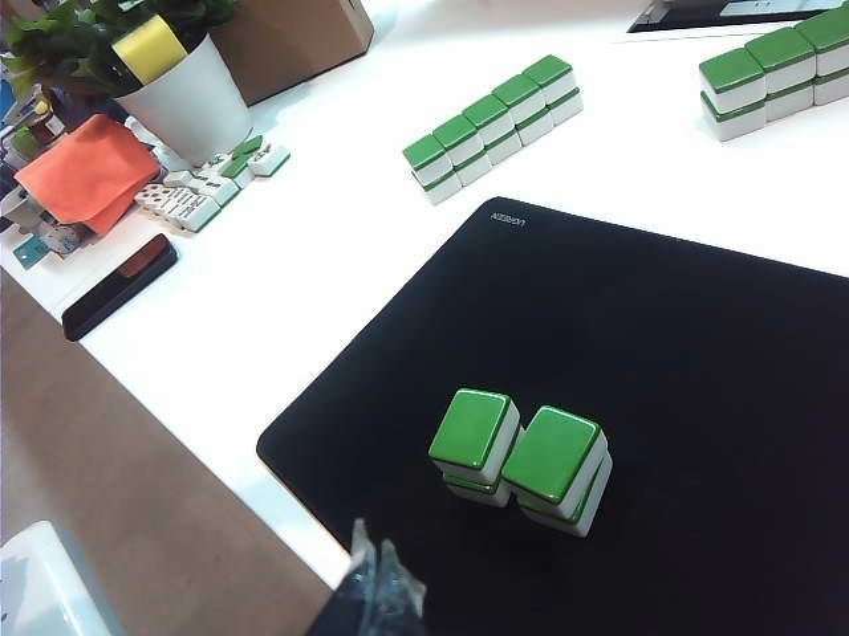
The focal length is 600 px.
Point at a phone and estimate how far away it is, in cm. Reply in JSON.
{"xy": [139, 270], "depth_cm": 71.6}
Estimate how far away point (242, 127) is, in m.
0.874
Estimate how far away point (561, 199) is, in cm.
48.6
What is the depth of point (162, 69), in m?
0.763
